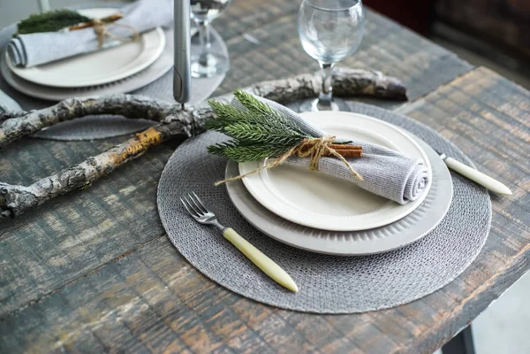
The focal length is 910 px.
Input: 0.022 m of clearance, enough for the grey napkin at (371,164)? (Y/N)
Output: N
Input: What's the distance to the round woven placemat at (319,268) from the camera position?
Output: It's roughly 1.023 m from the lens.
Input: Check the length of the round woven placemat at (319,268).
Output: Somewhere around 0.359 m.
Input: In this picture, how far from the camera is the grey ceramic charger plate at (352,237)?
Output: Around 1.031 m.
